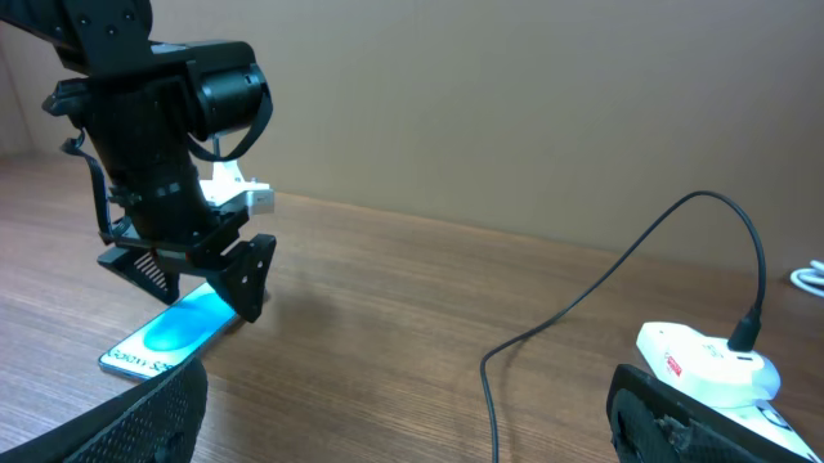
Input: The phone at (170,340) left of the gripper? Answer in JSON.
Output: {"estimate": true}
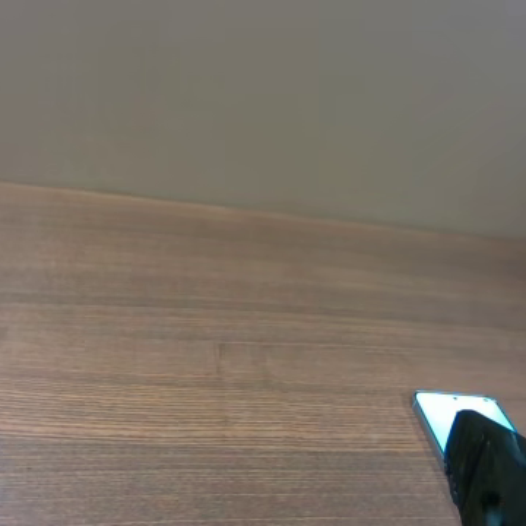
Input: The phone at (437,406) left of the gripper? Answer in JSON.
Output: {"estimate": false}
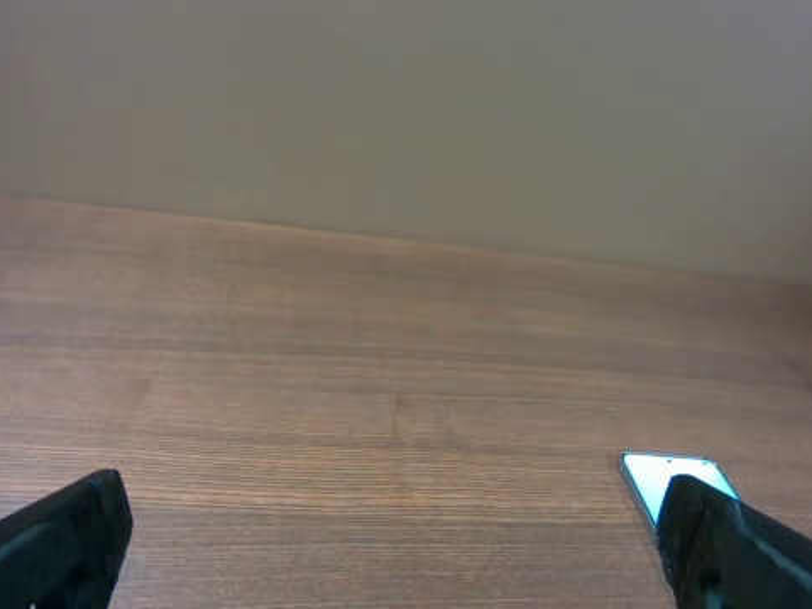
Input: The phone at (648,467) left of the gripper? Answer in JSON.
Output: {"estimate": false}
